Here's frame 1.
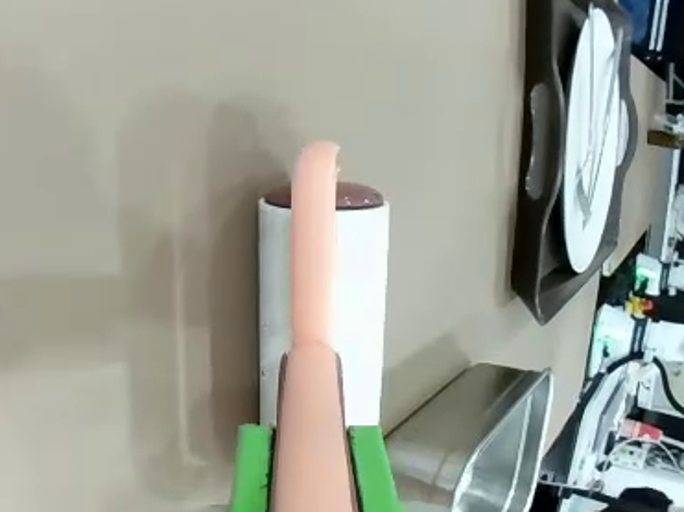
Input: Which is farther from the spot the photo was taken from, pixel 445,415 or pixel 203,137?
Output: pixel 445,415
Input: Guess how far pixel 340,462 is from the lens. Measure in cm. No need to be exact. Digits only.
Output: 12
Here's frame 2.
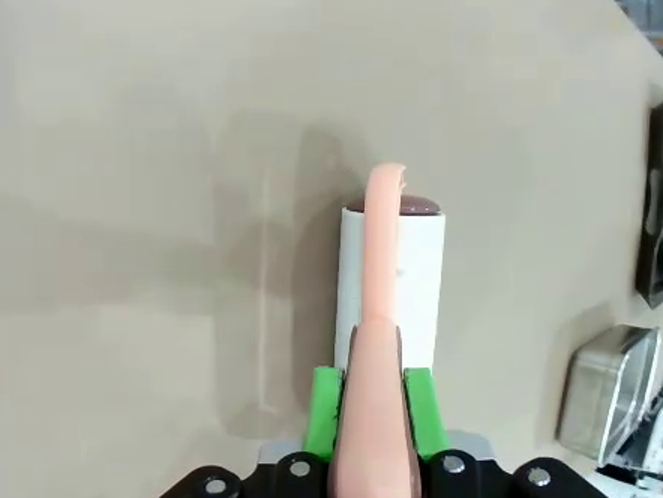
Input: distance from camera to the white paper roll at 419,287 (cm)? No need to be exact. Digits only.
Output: 21
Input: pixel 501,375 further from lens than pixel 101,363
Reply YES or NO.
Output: YES
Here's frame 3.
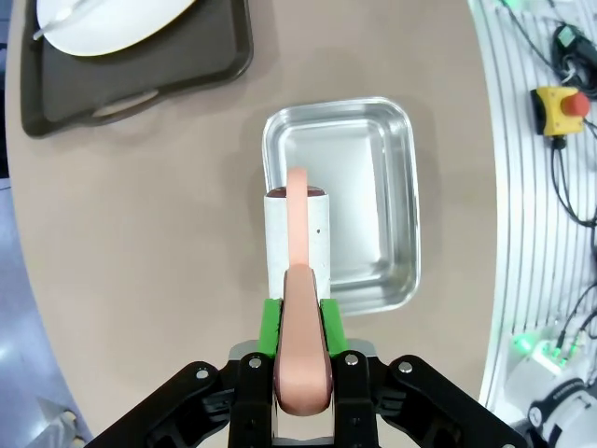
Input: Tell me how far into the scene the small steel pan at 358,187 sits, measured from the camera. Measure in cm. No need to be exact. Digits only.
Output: 33
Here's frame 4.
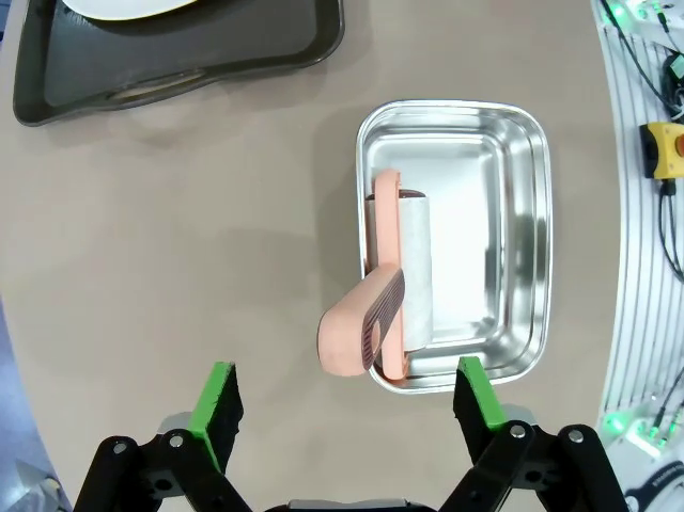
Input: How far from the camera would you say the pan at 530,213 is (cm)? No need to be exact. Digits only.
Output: 25
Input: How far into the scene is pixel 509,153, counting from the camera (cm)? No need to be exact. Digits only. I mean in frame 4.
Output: 26
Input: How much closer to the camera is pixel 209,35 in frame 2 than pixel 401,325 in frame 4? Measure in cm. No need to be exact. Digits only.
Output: 5
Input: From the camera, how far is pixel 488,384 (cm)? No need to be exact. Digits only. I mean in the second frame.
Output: 37
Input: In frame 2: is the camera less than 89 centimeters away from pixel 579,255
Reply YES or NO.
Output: YES
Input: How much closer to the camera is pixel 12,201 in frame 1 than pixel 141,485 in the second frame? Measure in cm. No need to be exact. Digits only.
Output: 4
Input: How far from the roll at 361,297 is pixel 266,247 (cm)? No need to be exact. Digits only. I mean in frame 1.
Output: 3
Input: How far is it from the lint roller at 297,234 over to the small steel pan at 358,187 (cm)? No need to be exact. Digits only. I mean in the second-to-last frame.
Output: 18
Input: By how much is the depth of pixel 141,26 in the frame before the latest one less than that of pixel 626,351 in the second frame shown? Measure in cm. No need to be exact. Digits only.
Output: 19
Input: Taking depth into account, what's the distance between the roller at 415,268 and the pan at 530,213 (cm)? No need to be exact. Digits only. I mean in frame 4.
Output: 9
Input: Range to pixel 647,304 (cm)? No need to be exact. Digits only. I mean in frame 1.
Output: 216
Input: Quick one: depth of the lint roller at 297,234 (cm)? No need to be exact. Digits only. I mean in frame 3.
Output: 17
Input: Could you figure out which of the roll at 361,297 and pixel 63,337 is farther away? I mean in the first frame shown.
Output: roll at 361,297
